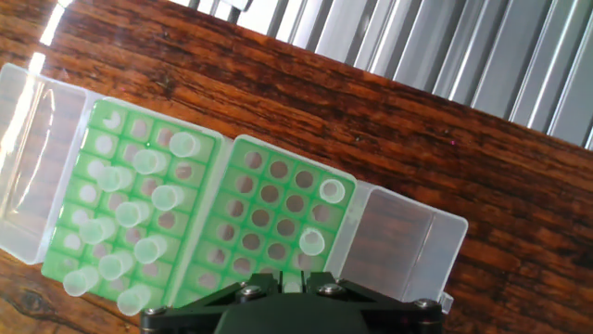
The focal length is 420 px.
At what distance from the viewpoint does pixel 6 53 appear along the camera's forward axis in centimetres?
39.8

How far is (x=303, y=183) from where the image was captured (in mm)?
265

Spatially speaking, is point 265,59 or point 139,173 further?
point 265,59

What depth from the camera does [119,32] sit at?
15.63 inches

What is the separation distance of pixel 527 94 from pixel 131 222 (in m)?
0.36

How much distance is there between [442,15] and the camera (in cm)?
39.8

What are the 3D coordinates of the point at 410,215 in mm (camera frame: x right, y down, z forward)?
(104, 49, 394)

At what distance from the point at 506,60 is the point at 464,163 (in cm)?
10.5

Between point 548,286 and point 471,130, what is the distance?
16.5 centimetres

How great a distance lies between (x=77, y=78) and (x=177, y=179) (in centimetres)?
21.2

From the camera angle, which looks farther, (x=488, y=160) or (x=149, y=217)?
(x=488, y=160)

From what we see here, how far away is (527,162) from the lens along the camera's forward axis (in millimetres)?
397

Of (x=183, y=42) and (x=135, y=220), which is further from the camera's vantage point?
(x=183, y=42)

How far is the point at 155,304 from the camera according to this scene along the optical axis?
0.858 feet

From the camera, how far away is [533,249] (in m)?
0.40

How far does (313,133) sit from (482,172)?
164mm

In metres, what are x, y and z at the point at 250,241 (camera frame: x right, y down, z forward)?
(-0.031, 0.050, 0.267)

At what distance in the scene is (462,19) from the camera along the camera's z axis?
398 mm

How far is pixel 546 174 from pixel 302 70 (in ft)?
0.82

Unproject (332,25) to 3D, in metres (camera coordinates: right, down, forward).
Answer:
(0.031, -0.130, 0.398)

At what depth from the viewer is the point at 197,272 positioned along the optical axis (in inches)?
10.55
